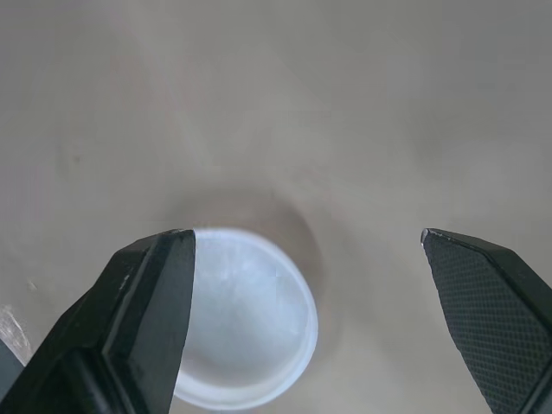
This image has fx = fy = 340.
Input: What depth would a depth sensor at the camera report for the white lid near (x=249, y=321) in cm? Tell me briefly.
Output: Looks like 13.2 centimeters.
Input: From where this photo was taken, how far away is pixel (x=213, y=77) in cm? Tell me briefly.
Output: Estimated at 11.7 centimeters.
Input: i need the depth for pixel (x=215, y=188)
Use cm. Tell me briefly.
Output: Approximately 12.5 centimeters.
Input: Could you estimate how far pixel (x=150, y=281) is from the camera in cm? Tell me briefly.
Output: The depth is 6.7 centimeters.
